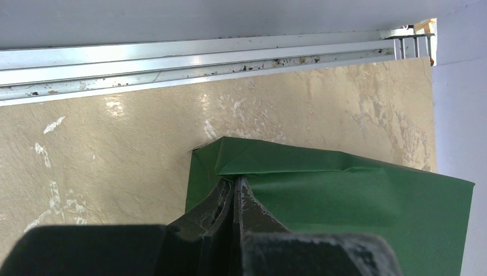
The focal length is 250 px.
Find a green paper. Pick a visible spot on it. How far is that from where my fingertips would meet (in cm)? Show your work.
Where the fingertips would meet: at (234, 180), depth ≈ 14.8 cm
Green paper: at (328, 191), depth ≈ 18.4 cm
Forward = object depth - fingertip depth = 18.4 - 14.8 = 3.6 cm
Right of the fingertips ≈ 6.8 cm
Down from the fingertips ≈ 1.4 cm
Distance = sqrt(forward^2 + right^2 + down^2) = sqrt(3.6^2 + 6.8^2 + 1.4^2) = 7.8 cm
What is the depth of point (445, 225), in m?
0.211
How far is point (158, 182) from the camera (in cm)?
19.1
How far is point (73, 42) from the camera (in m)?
0.204
